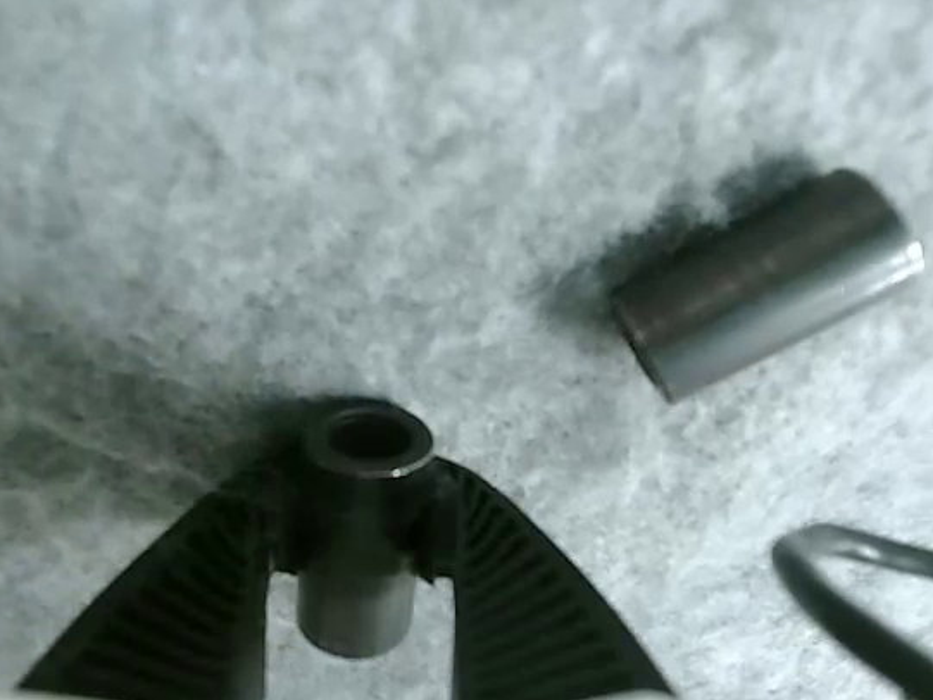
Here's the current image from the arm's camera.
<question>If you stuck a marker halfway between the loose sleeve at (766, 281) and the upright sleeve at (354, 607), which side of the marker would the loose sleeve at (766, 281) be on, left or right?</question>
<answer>Right.</answer>
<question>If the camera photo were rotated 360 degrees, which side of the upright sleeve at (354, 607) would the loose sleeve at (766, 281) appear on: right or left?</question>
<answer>Right.</answer>
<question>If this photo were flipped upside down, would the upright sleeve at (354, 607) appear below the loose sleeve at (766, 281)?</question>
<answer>No.</answer>
